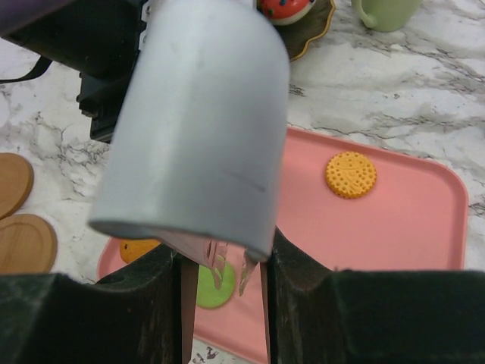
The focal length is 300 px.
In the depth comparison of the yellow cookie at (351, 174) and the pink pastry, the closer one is the yellow cookie.
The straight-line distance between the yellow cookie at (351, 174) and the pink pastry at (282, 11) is 8.8 inches.
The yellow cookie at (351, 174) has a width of 1.9 inches.
